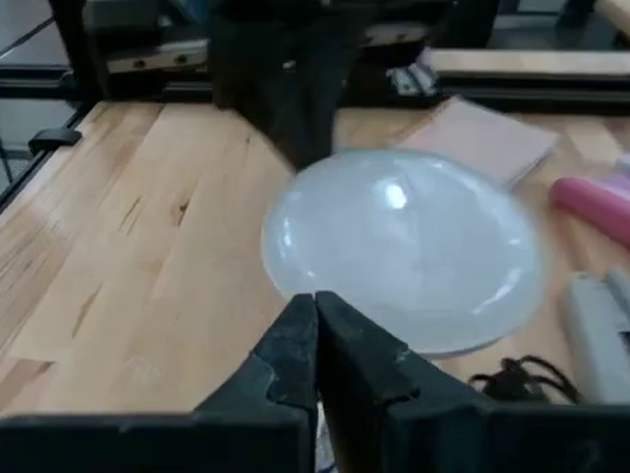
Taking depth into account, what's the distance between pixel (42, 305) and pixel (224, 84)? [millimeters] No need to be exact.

roughly 234 mm

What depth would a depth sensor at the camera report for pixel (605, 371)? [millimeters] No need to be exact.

roughly 278 mm

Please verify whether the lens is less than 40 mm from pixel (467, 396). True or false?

false

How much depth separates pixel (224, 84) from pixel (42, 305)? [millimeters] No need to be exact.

roughly 108 mm

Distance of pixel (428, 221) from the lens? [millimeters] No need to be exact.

roughly 155 mm

